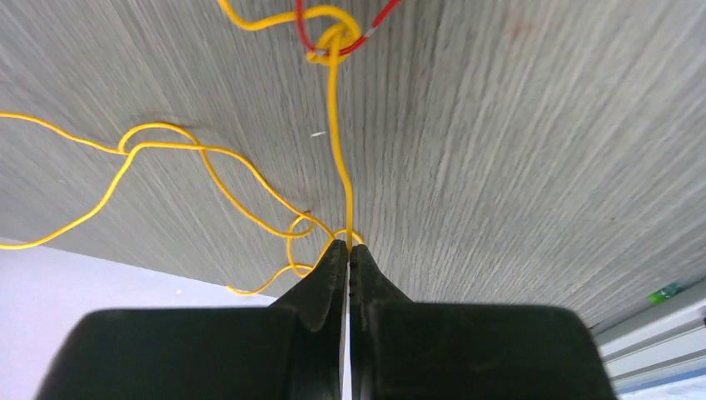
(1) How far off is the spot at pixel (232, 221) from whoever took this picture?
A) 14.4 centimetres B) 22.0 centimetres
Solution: B) 22.0 centimetres
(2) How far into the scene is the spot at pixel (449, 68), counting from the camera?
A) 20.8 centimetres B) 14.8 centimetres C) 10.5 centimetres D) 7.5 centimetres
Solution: C) 10.5 centimetres
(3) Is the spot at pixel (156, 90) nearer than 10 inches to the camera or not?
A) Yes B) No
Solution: A) Yes
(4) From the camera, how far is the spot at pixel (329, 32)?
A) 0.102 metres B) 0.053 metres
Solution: A) 0.102 metres
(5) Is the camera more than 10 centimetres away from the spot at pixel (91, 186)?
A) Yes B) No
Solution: A) Yes
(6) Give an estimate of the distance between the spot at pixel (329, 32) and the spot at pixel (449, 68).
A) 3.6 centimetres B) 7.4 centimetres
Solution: A) 3.6 centimetres
